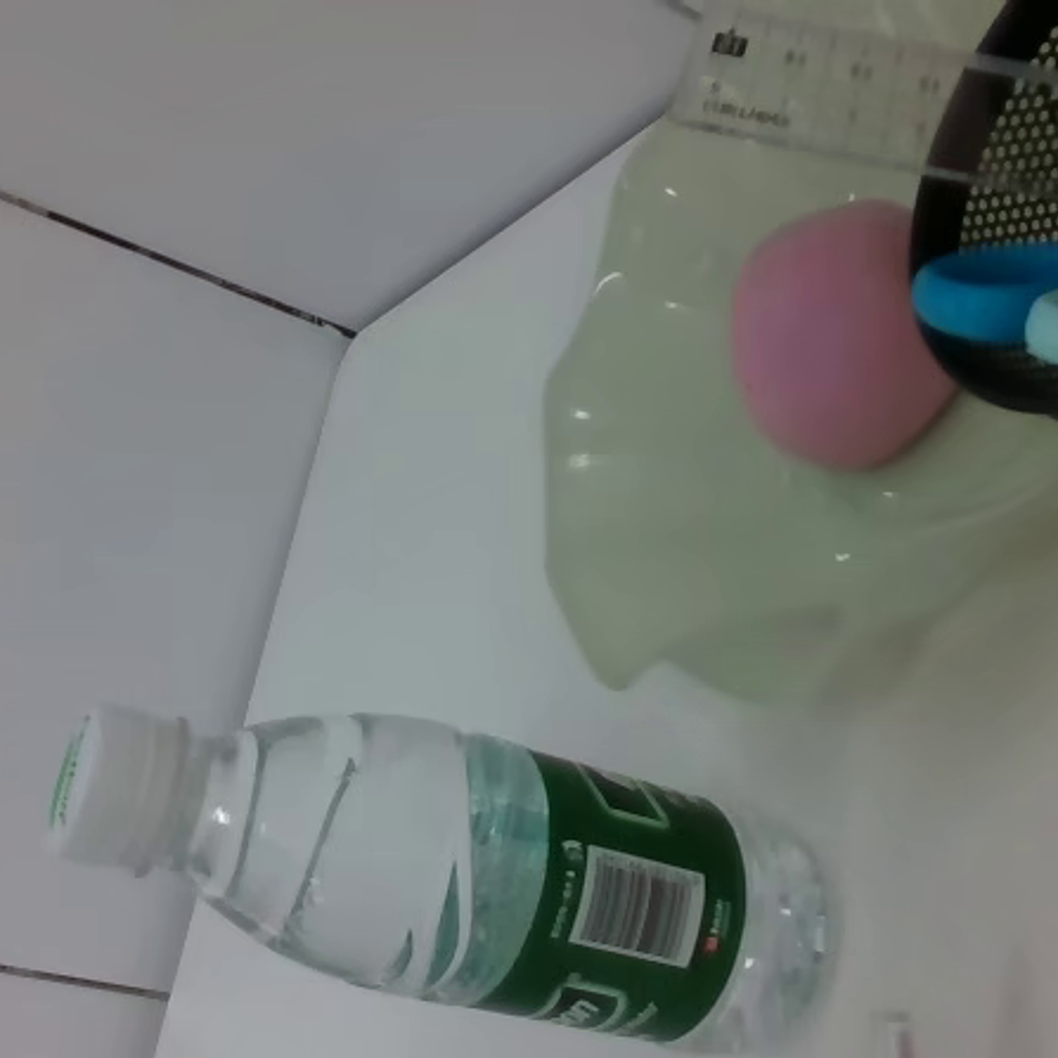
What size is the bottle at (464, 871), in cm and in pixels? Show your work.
Real span ≈ 17.8 cm
Edge pixels: (62, 770), (827, 962)
Apparent span = sqrt((827 - 62)^2 + (962 - 770)^2) = 789 px
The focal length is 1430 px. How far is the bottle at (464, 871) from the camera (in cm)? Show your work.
Distance from the camera = focal length * real span / apparent span = 1430 * 17.8 / 789 = 32.3 cm
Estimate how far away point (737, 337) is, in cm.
36.5
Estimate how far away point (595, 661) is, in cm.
36.7
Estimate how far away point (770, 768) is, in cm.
38.2
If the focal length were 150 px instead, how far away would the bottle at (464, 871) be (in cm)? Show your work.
Distance from the camera = focal length * real span / apparent span = 150 * 17.8 / 789 = 3.4 cm
